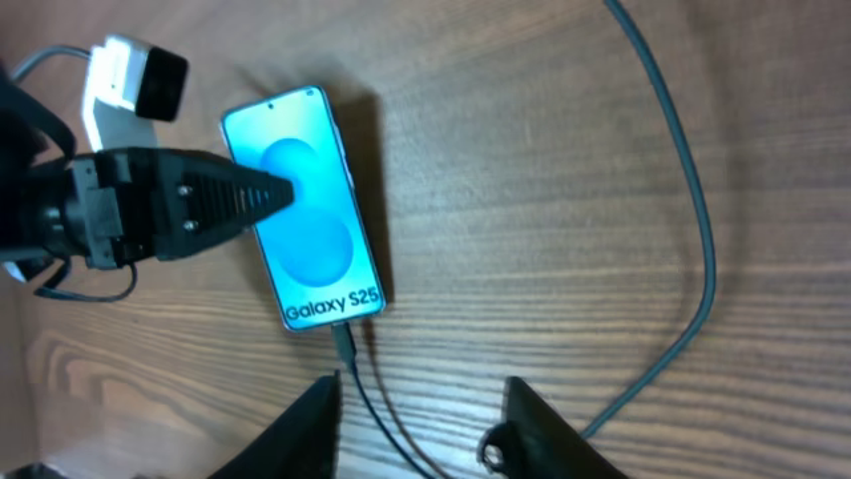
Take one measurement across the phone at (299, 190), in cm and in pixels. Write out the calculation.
Real span ≈ 14.5 cm
Edge pixels: (270, 98), (341, 321)
Span in pixels = √((341 - 270)² + (321 - 98)²) = 234 px
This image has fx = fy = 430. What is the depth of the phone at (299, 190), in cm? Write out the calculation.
Distance from the camera = focal length × real span / span in pixels = 430 × 14.5 / 234 = 26.6 cm
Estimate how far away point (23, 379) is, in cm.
73.3
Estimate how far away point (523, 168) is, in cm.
21.9
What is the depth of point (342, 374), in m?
0.306
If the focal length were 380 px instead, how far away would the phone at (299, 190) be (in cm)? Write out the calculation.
Distance from the camera = focal length × real span / span in pixels = 380 × 14.5 / 234 = 23.5 cm
